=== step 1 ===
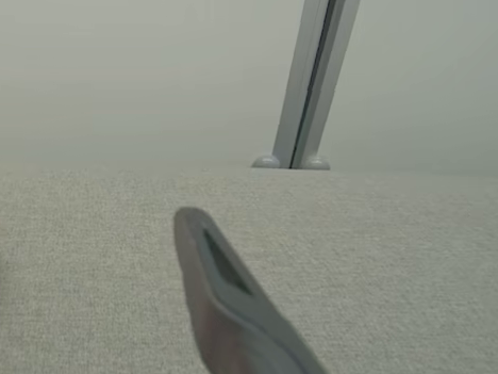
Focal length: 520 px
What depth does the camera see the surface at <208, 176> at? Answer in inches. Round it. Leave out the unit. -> 17
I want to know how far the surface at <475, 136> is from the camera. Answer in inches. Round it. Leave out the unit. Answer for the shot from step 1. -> 33
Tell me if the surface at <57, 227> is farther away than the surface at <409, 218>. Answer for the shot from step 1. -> No
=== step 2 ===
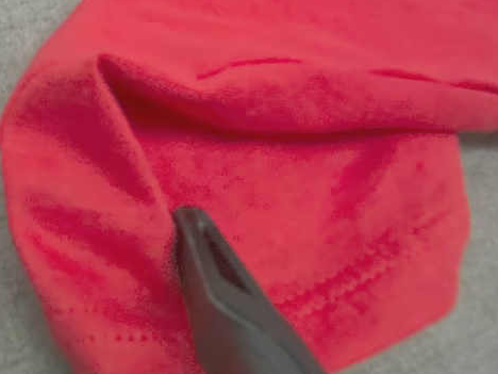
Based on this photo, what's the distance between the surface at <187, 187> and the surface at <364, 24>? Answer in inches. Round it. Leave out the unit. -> 3
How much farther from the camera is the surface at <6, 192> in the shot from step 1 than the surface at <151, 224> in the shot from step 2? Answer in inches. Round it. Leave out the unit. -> 10
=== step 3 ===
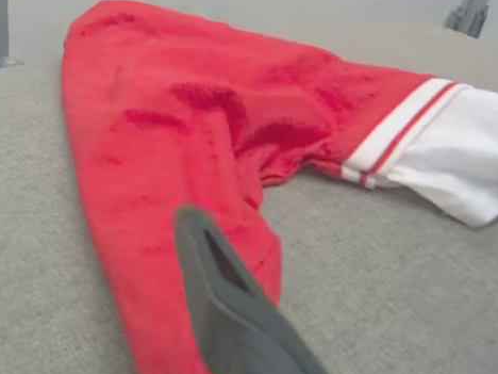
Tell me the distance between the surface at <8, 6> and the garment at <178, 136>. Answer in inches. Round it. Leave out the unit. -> 19
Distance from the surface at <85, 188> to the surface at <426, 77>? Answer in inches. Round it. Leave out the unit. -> 9
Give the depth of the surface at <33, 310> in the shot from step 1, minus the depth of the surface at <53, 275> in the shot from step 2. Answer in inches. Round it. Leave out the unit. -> 7
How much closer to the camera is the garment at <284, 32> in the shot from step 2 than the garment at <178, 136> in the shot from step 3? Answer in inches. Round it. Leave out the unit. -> 4
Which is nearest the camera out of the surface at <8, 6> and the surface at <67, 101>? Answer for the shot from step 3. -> surface at <67, 101>
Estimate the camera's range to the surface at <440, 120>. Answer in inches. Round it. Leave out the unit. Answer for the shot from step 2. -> 5
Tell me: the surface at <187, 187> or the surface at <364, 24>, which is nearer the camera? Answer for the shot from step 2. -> surface at <187, 187>
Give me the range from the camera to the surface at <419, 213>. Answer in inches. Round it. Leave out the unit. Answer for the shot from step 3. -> 12
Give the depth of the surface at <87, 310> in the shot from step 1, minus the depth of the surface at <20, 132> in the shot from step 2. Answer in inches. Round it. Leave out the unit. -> 7
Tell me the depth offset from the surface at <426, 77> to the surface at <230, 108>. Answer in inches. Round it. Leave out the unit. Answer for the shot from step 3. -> -3
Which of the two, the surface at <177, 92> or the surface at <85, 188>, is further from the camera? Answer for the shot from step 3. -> surface at <177, 92>
